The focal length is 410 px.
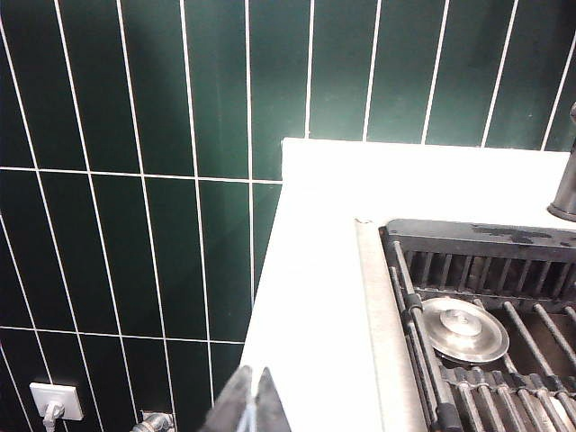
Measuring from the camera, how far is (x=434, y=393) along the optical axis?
25.9 cm

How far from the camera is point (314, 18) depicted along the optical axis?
0.486m

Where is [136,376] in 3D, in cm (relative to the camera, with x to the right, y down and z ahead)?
(-29.2, 29.2, 75.2)

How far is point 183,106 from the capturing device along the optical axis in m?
0.539

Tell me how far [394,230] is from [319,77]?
0.222 metres

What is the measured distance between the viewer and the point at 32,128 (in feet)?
1.851

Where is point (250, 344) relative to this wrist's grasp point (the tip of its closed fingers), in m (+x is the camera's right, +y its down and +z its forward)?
(-0.022, 0.049, 0.186)

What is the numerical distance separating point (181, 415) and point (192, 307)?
263mm

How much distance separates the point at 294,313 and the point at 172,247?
0.373 meters

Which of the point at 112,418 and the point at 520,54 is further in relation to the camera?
the point at 112,418

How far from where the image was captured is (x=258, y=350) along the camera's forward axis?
27.5 cm

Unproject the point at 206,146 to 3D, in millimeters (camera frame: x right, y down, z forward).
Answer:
(-122, -97, 560)

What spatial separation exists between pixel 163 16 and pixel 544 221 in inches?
20.10

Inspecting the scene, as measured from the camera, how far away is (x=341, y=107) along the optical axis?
1.736 feet

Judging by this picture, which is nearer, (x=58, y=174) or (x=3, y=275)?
(x=58, y=174)

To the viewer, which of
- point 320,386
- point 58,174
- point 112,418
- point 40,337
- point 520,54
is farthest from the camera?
point 112,418

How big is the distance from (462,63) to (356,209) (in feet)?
0.720

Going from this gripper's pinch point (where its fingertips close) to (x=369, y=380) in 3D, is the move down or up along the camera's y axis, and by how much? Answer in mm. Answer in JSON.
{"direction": "down", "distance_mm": 64}

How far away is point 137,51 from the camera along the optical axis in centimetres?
51.3

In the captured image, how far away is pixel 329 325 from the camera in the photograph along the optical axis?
29.9 centimetres

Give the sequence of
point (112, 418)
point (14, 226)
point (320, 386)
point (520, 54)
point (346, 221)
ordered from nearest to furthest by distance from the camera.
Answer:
1. point (320, 386)
2. point (346, 221)
3. point (520, 54)
4. point (14, 226)
5. point (112, 418)

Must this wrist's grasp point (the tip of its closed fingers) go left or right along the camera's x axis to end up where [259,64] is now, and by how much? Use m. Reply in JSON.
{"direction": "left", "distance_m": 0.036}

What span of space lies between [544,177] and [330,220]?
1.001ft

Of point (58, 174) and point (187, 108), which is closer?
point (187, 108)

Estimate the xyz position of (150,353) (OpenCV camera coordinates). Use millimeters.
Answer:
(-256, 241, 725)

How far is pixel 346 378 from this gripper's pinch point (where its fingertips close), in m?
0.178

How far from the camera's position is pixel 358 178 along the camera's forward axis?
1.835 feet
